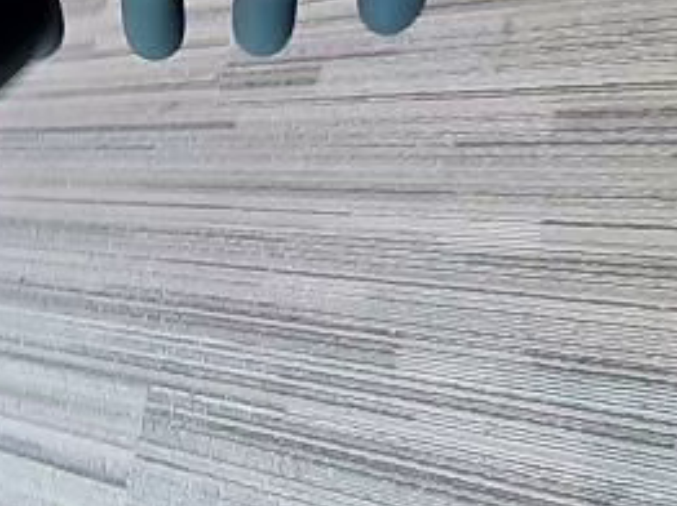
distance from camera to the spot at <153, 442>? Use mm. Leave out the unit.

773

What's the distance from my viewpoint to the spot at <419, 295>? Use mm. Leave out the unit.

725

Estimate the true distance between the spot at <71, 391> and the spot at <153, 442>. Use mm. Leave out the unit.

115

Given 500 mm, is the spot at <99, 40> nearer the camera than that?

No.

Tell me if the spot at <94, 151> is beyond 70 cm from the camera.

Yes.

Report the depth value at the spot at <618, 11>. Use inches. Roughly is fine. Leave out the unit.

29

